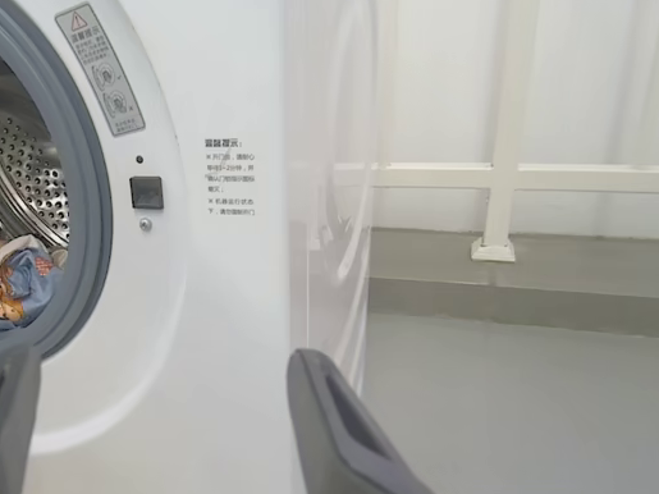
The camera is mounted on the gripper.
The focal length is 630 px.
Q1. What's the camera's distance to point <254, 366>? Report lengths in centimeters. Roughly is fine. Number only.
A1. 43

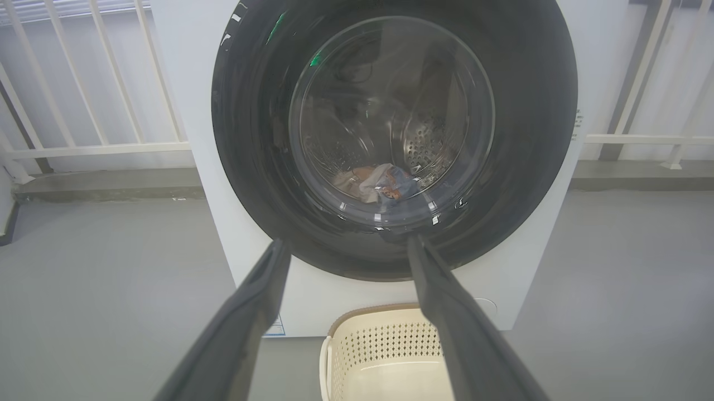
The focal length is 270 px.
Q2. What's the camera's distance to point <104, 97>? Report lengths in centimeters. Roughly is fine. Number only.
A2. 107

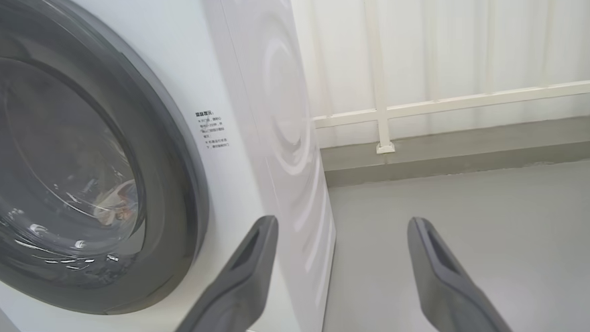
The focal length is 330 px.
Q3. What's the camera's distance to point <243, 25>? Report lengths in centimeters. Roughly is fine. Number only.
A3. 47

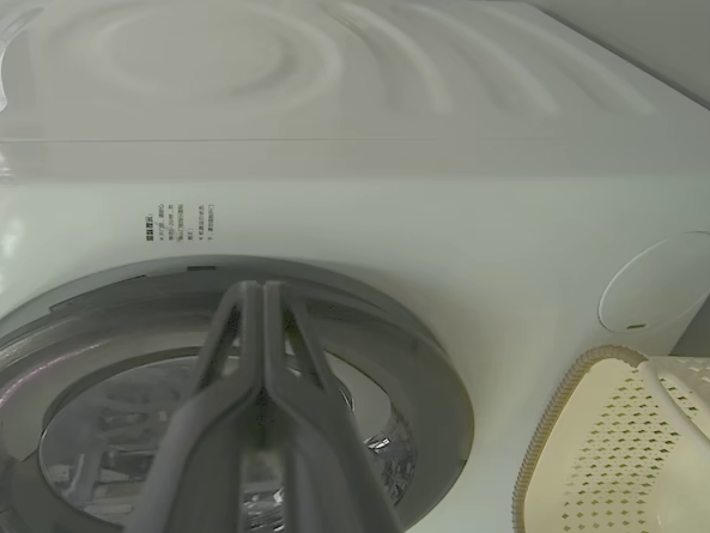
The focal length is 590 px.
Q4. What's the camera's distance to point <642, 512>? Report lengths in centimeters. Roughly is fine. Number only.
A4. 67

